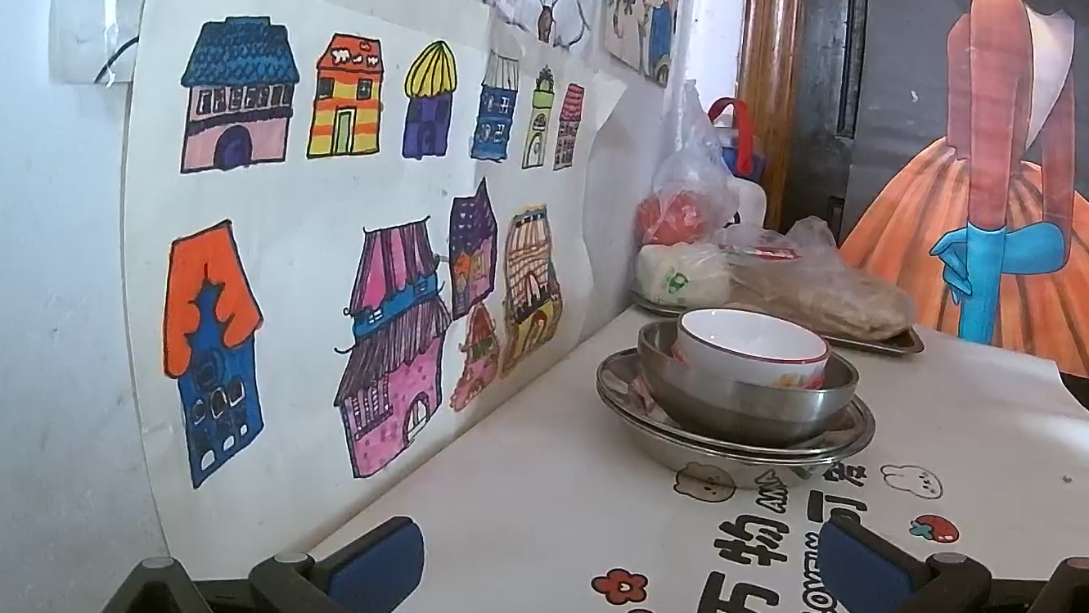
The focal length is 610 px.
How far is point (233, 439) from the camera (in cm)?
17.8
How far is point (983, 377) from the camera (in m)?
0.546
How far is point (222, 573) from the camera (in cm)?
17.6
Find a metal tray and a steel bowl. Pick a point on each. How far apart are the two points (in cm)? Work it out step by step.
Metal tray: at (906, 344), depth ≈ 58.4 cm
Steel bowl: at (734, 411), depth ≈ 30.0 cm
Gap in the image plane ≈ 24.5 cm
Depth gap = 58.4 - 30.0 = 28.4 cm
Total distance = √(gap in the image plane² + depth gap²) = √(24.5² + 28.4²) = 37.5 cm
